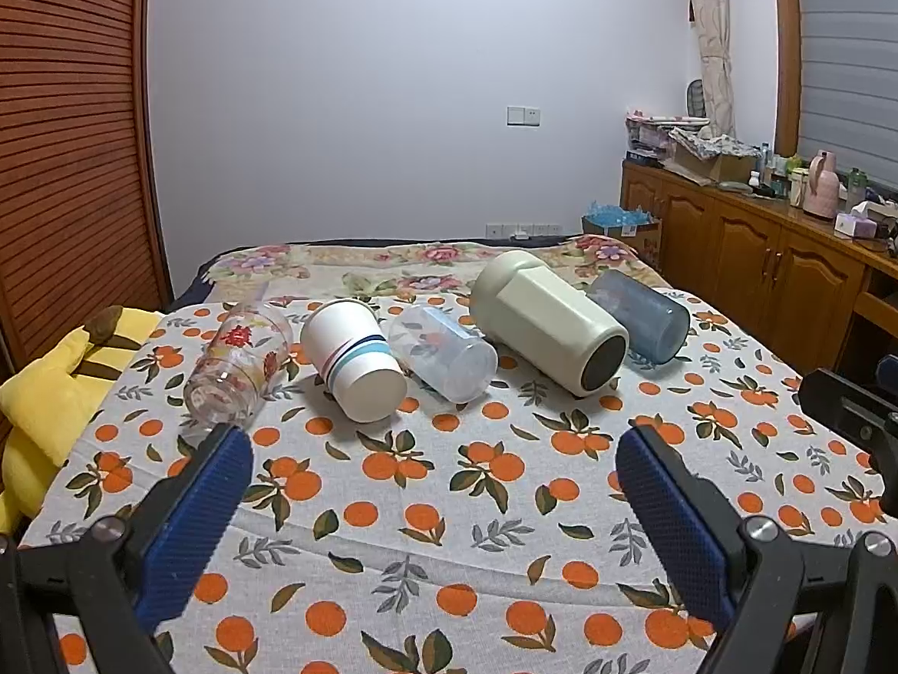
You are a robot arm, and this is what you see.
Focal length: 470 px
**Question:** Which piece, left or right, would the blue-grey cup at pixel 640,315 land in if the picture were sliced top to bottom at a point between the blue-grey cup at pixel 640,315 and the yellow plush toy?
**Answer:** right

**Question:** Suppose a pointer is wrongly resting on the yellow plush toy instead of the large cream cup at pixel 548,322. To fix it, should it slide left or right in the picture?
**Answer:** right

